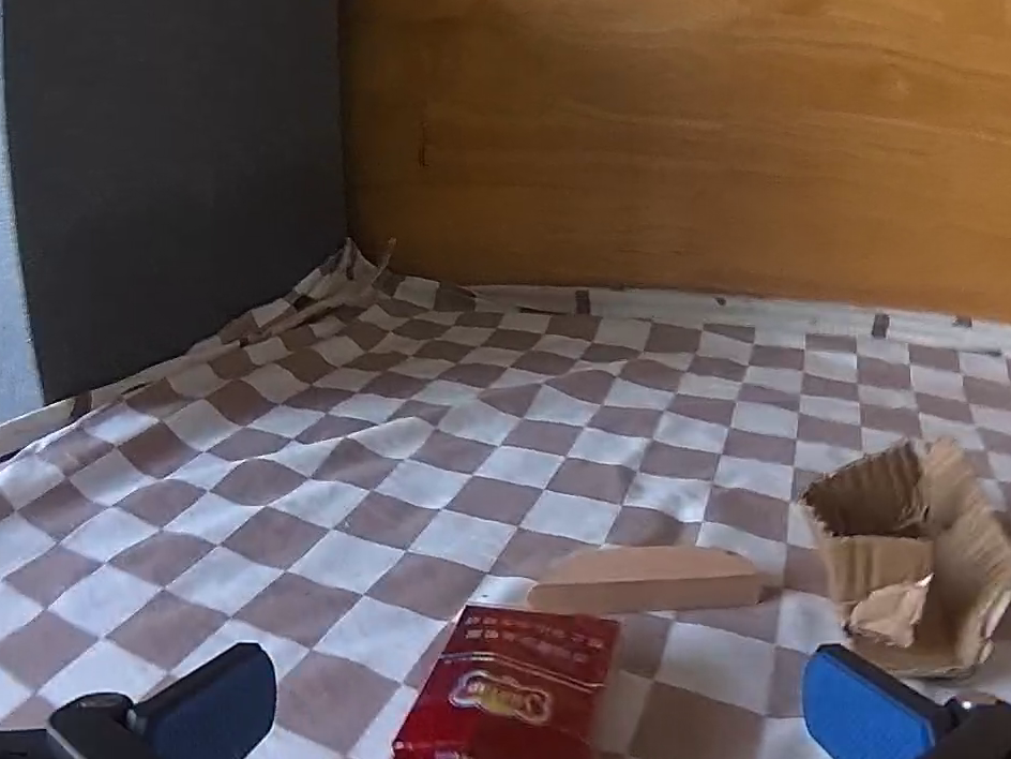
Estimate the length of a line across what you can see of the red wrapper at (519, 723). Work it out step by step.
Physical span ≈ 5.3 cm
Opposite edges: (416, 699), (594, 742)
Span in the image = √((594 − 416)² + (742 − 699)²) = 183 px
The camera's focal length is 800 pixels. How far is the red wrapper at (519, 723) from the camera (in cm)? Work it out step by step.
Depth = focal length × physical span / span in the image = 800 × 5.3 / 183 = 23.2 cm
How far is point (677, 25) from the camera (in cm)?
54.6
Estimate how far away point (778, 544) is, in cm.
34.9
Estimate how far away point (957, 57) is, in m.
0.48
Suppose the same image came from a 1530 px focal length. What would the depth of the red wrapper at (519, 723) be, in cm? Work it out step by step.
Depth = focal length × physical span / span in the image = 1530 × 5.3 / 183 = 44.3 cm
